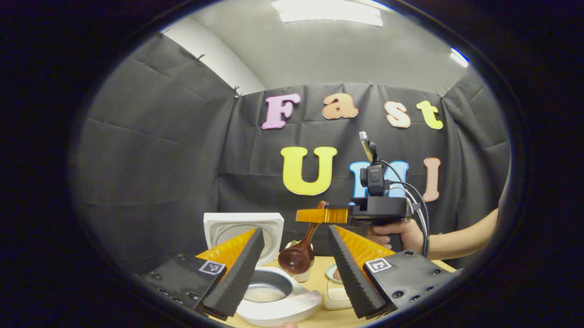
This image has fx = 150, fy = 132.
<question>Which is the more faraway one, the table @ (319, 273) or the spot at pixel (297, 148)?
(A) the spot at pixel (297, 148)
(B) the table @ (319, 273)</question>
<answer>A</answer>
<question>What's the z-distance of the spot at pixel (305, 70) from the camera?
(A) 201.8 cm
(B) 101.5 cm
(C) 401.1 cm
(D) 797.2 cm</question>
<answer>A</answer>
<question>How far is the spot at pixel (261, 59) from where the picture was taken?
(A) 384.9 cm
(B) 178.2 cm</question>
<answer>B</answer>
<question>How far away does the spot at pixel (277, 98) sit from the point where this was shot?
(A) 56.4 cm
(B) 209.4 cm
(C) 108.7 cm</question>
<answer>C</answer>
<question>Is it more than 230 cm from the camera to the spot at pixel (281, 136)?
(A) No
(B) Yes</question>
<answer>A</answer>
